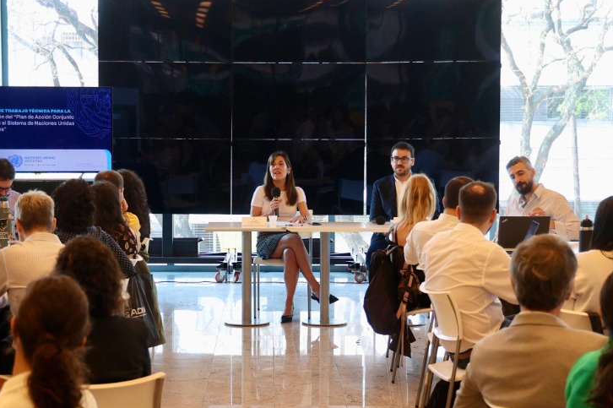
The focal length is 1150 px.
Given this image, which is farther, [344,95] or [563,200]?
[344,95]

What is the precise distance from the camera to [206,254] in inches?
482

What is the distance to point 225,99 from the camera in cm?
1194

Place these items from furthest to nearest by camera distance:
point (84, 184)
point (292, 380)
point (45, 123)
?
point (45, 123)
point (292, 380)
point (84, 184)

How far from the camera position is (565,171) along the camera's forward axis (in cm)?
1278

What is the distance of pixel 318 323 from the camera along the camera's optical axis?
31.1 feet

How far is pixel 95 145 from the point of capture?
37.8 ft

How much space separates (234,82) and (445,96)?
218cm

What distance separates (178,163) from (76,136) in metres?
1.10

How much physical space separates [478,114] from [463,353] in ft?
20.7

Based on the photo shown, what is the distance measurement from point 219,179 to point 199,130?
0.55 meters

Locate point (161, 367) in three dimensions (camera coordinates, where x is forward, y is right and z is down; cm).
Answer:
(783, -100, 113)

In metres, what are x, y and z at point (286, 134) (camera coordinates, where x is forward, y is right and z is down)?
(11.98, -0.21, -0.71)

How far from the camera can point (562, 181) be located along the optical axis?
12775mm

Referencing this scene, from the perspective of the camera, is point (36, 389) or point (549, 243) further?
point (549, 243)

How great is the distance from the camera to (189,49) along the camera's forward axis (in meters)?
11.9

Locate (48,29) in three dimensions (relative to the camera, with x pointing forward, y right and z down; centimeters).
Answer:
(1257, -281, -189)

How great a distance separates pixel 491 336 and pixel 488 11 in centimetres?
837

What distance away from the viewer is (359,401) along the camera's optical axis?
6.96 m

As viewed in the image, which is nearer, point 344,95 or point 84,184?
point 84,184

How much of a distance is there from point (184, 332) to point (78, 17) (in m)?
4.72

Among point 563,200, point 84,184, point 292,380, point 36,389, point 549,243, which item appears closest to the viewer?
point 36,389

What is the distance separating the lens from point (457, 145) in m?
12.0
